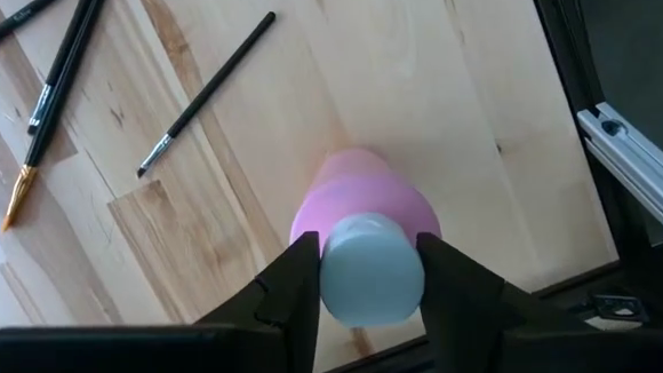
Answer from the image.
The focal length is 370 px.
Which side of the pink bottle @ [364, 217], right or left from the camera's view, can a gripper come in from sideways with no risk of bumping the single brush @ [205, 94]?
right
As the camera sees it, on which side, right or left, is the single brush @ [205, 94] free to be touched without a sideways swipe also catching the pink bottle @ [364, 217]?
left
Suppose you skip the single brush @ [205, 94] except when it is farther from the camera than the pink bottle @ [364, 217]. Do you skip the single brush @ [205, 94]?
no
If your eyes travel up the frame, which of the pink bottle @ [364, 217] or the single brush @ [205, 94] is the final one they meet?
the single brush
